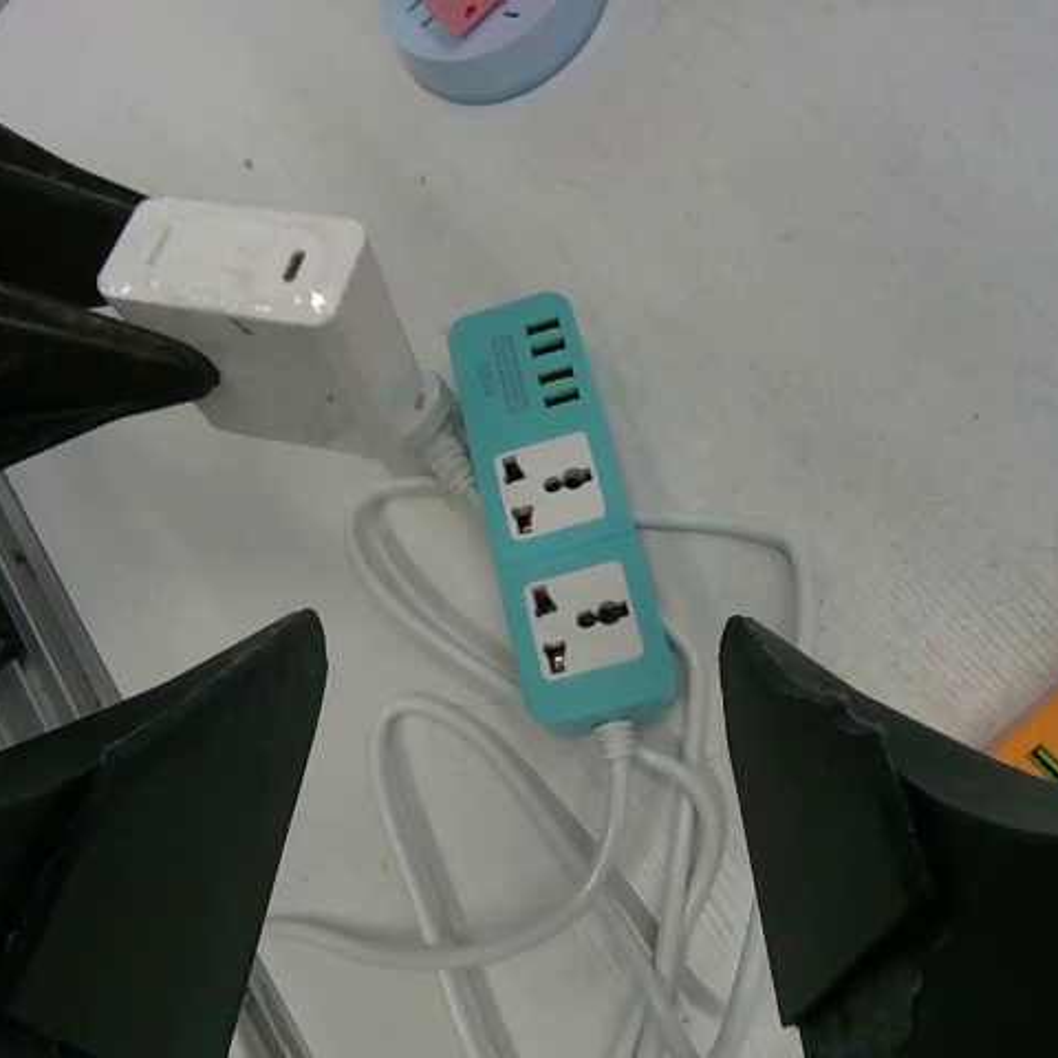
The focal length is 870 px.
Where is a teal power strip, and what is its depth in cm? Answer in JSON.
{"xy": [571, 567], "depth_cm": 28.9}
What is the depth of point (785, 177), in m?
0.333
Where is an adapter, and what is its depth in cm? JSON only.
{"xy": [270, 292], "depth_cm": 17.7}
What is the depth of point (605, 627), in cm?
28.0
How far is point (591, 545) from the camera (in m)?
0.290
